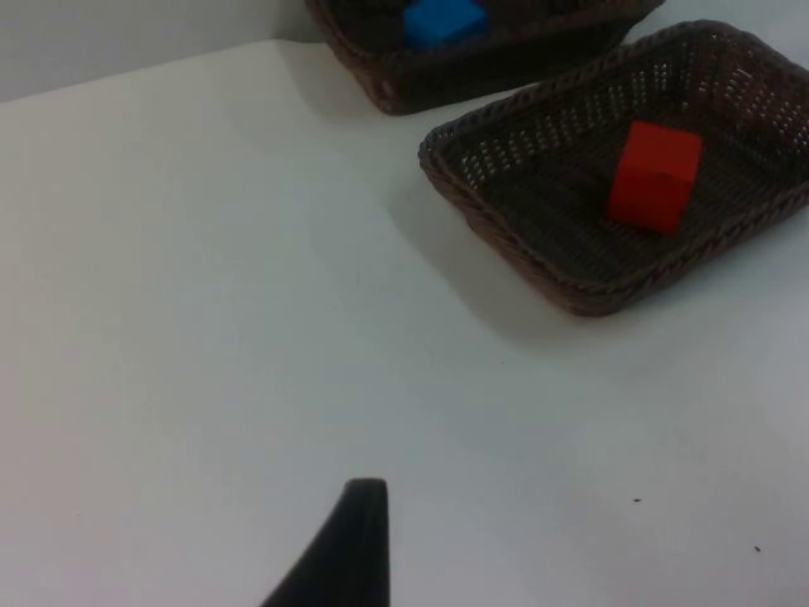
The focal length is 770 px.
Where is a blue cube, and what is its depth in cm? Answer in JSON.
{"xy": [434, 22], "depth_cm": 63.1}
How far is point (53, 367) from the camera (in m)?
0.497
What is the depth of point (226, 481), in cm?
44.2
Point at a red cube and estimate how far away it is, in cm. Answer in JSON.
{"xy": [655, 177], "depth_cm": 51.1}
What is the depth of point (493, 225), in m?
0.482
